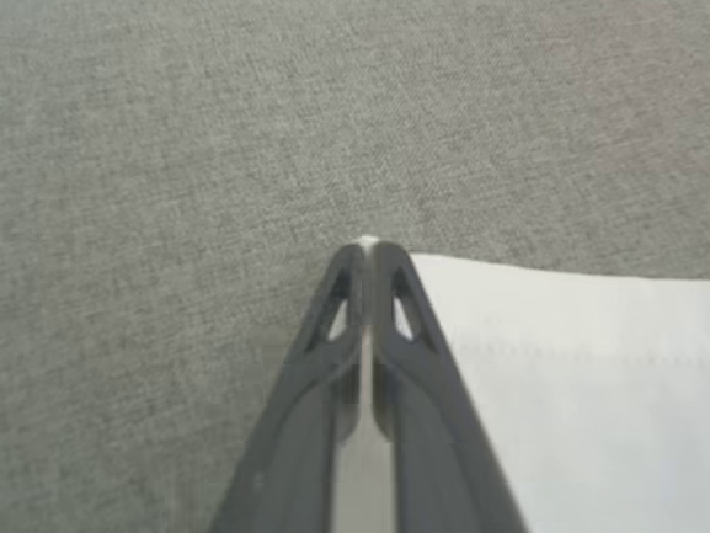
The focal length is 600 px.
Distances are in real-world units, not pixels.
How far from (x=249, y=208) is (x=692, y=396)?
3.34 inches

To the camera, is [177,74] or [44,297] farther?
[177,74]

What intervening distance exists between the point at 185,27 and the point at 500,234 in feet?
0.258

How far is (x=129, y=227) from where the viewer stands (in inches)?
3.97

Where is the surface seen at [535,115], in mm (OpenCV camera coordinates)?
(39, -32, 124)

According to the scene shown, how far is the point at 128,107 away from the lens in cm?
11.3

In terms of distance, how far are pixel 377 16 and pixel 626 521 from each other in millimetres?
111

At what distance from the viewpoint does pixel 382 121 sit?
0.119 m

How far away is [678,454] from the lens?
0.327 ft

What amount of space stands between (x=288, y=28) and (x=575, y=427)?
0.321 ft

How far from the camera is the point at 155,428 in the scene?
87 millimetres

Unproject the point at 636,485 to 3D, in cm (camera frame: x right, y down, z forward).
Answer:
(4.7, 3.6, 9.7)

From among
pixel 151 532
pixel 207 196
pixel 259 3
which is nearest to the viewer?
pixel 151 532

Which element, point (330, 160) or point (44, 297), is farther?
point (330, 160)

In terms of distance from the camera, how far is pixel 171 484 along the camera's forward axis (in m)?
0.085

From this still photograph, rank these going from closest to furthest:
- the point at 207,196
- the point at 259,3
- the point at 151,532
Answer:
1. the point at 151,532
2. the point at 207,196
3. the point at 259,3

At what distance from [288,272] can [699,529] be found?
78mm

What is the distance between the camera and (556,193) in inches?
4.63

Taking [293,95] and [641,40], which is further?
[641,40]

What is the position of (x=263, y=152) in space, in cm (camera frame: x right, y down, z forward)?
(-1.7, -2.1, 11.1)

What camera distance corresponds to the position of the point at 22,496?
0.269 ft

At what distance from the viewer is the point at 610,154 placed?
12.3 cm

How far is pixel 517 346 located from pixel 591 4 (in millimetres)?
93
